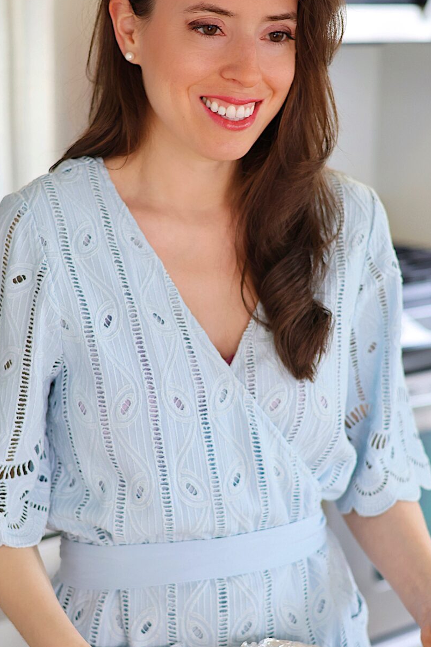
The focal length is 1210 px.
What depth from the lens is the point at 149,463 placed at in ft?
3.98

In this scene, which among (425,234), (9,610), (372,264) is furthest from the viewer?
(425,234)

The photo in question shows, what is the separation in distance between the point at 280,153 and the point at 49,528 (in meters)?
0.48

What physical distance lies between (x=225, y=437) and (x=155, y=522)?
0.11 metres

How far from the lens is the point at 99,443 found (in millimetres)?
1219

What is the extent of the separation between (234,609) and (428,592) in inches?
8.0

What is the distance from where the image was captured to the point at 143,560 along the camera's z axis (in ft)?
4.03

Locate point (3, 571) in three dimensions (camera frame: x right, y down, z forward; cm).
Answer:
(-21, 24, 118)

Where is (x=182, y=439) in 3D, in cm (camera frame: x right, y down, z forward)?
(-3, 12, 122)

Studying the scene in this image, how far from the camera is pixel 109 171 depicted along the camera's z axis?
1302 millimetres

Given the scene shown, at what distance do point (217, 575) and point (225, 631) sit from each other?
6cm

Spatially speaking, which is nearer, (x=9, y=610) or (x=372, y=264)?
(x=9, y=610)

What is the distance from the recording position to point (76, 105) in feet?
5.90

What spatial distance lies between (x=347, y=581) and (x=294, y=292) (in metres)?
0.35

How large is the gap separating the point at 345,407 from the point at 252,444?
18 cm

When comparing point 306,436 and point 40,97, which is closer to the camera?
point 306,436

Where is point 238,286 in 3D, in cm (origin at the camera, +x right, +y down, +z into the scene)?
(3, -4, 132)

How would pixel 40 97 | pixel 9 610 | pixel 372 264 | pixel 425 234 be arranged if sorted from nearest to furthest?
pixel 9 610 → pixel 372 264 → pixel 40 97 → pixel 425 234

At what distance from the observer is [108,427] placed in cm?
122

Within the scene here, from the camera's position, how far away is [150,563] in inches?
48.4

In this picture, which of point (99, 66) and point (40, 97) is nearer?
point (99, 66)

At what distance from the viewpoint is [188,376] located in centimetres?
123

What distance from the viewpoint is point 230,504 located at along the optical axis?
4.05 ft
